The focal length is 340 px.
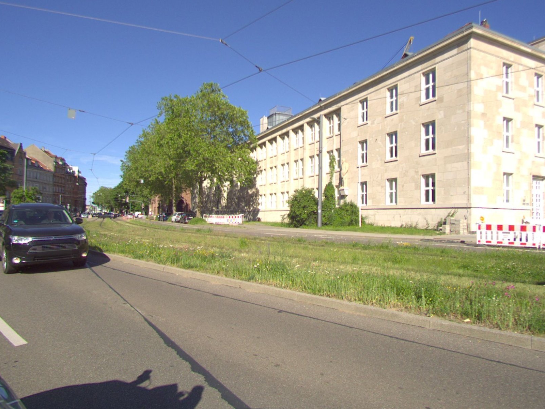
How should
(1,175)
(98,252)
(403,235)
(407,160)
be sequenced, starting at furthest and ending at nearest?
(1,175) → (407,160) → (403,235) → (98,252)

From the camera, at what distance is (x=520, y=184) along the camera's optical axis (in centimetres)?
2322

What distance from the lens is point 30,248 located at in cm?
797

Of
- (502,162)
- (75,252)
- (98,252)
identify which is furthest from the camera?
(502,162)

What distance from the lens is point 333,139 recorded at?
3380 centimetres

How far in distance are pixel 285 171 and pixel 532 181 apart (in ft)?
80.7

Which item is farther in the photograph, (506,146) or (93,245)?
(506,146)

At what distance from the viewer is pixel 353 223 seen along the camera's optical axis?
2663 cm

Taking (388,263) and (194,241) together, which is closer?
(388,263)

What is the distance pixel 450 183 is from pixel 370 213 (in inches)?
287

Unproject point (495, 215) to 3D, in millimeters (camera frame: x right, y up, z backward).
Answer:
(13820, -639, -21903)

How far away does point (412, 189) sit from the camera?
2496cm

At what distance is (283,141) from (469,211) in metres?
25.9

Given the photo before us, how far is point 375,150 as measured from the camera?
93.0 ft

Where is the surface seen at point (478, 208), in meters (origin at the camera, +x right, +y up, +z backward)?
(12.39, -0.22, -21.16)

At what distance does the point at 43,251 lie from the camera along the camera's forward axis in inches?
323

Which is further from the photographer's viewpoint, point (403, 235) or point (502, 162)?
point (502, 162)

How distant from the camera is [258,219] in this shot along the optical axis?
158 feet

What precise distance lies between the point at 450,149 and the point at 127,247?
20340mm

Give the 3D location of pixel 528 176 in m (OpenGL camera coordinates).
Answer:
(17.14, 1.83, -23.68)

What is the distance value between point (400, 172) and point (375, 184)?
8.54ft

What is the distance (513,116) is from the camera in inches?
910

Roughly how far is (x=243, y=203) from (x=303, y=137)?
19628mm
